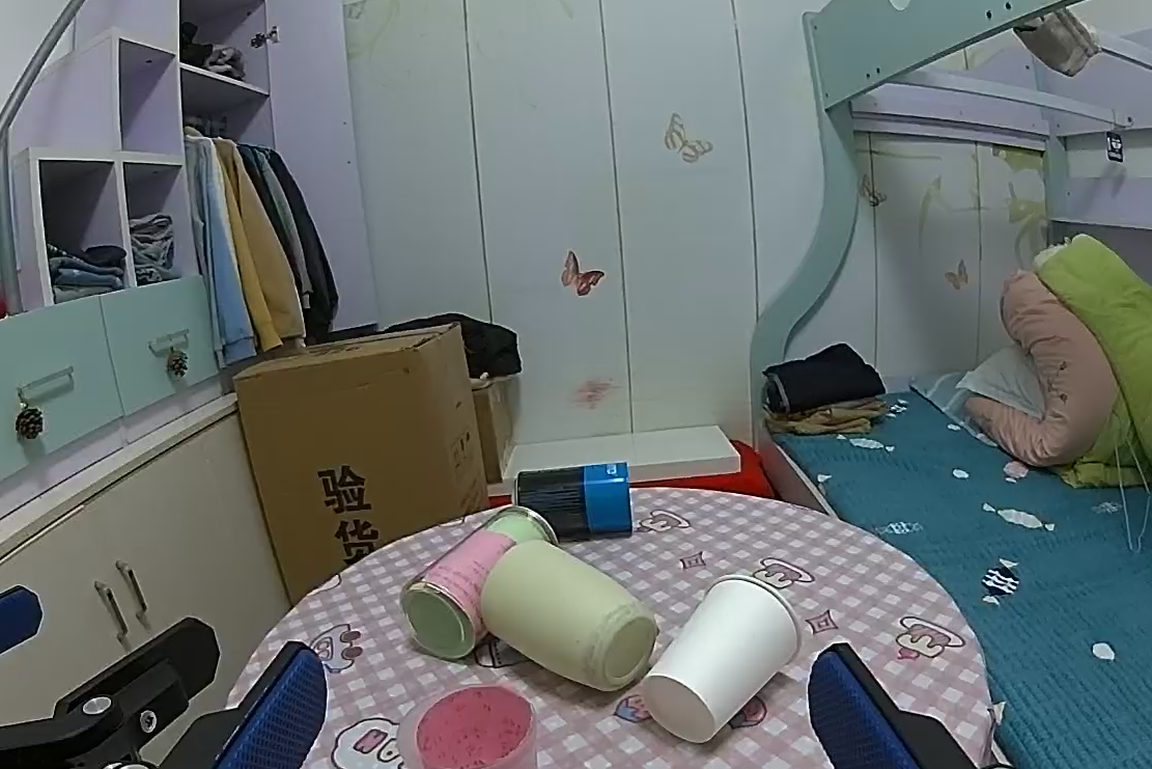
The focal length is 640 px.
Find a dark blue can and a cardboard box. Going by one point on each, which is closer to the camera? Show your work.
Dark blue can: pixel (574, 501), depth ≈ 59.8 cm
Cardboard box: pixel (367, 455), depth ≈ 123.6 cm
Depths: 59.8 < 123.6
Closer: dark blue can
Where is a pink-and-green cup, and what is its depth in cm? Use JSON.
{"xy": [466, 595], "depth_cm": 43.7}
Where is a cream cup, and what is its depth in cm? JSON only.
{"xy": [569, 615], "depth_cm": 39.0}
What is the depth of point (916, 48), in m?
0.956
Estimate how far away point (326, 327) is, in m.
1.686
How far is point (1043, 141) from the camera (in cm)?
147.7
